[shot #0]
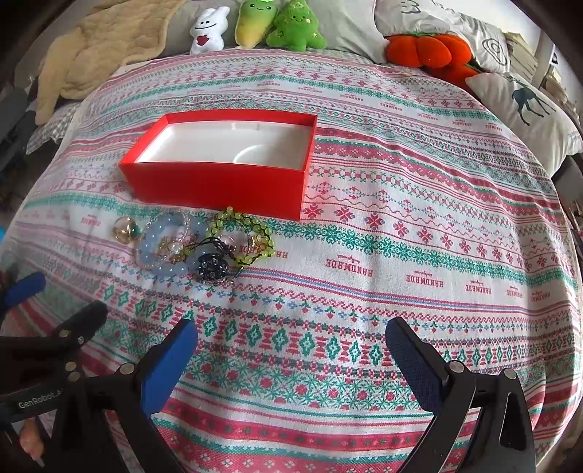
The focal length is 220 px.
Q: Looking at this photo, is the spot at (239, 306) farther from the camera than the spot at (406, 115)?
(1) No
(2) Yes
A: 1
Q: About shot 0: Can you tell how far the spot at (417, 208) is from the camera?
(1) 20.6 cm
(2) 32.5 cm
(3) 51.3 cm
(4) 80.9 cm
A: 1
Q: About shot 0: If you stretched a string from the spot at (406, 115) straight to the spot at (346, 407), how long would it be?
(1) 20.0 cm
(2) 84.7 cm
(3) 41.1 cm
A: 3
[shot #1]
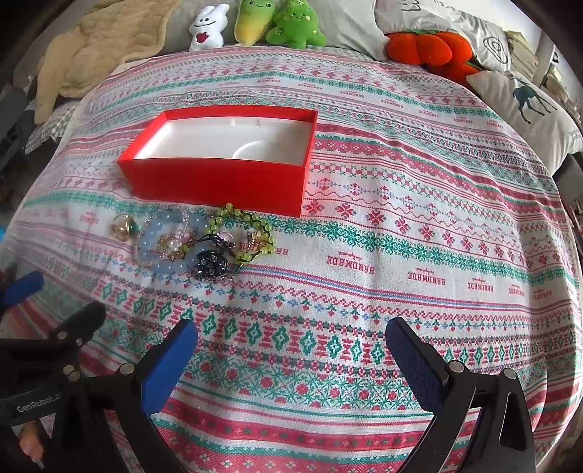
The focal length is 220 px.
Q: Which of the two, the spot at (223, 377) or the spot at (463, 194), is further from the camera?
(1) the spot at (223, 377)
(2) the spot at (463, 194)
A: 2
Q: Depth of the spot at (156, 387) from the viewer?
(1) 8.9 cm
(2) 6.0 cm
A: 2
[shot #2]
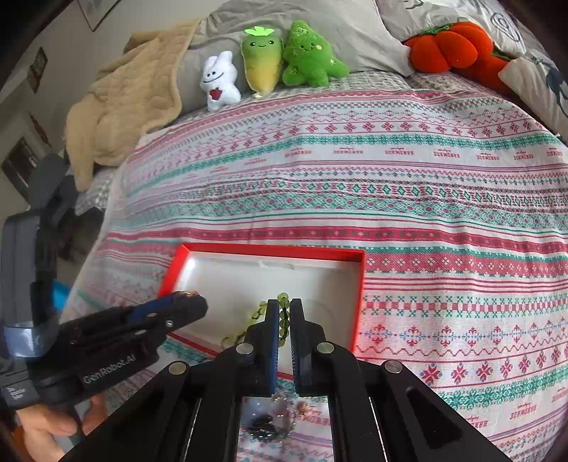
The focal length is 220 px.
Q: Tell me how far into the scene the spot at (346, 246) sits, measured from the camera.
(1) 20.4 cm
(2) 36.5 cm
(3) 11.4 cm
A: 1
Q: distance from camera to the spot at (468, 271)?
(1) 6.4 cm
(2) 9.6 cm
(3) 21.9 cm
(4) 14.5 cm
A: 4
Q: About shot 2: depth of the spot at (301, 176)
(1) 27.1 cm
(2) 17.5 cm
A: 1
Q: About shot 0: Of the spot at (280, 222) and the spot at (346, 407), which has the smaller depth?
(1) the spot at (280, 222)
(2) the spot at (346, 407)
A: 2
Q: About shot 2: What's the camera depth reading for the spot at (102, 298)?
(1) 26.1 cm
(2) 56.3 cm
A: 1
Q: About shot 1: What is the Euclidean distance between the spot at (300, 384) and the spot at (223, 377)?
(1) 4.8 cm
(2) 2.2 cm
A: 1
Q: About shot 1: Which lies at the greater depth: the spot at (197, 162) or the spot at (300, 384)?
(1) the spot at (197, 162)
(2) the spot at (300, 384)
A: 1
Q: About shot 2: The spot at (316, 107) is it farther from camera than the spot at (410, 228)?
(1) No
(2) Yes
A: 2
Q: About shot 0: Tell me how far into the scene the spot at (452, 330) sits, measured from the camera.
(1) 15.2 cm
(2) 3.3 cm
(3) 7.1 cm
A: 1
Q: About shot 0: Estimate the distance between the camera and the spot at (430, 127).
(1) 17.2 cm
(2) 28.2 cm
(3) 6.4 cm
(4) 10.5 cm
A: 2
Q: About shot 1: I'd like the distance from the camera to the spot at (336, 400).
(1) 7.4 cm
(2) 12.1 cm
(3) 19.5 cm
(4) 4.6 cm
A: 2
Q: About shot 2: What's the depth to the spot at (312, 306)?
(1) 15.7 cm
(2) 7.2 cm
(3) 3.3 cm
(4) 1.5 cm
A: 1
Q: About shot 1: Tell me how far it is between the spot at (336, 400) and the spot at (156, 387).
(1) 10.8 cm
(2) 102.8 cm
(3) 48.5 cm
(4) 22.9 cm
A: 1
